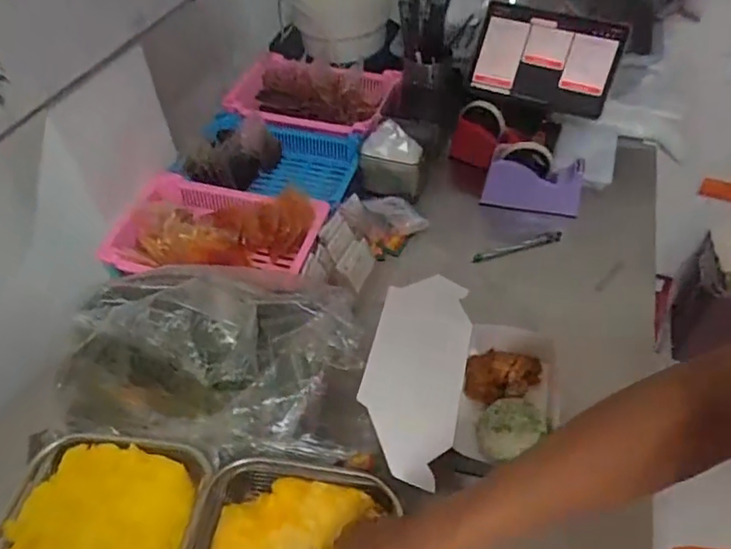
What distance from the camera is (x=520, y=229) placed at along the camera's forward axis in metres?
1.040

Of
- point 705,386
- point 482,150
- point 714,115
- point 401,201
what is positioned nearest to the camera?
point 705,386

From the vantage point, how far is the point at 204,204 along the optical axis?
92.7 cm

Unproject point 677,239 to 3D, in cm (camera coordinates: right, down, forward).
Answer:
(84.5, -9.6, 156.7)

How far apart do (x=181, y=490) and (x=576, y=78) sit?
35.66 inches

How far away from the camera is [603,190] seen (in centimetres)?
103.2

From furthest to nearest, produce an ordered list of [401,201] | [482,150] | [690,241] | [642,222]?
[690,241] → [642,222] → [482,150] → [401,201]

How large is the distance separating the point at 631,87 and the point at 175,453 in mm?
994

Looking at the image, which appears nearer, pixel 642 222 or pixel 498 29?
pixel 498 29

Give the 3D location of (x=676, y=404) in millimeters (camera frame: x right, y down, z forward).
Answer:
(221, 93, 411)

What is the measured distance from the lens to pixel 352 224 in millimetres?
871

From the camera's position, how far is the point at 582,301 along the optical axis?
1281mm

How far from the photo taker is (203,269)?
70.3 cm

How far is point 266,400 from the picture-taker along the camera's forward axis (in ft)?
2.107

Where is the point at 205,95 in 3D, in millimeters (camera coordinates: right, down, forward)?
(-291, -326, 1052)

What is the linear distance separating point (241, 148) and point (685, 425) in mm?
789

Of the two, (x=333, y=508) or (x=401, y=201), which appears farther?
(x=401, y=201)

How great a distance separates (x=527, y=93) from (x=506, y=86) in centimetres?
4.1

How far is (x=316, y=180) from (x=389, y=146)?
0.150 metres

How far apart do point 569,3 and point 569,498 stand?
3.346 feet

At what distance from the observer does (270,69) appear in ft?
3.664

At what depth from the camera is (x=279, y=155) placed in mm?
1062

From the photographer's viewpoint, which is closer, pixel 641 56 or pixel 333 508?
pixel 333 508
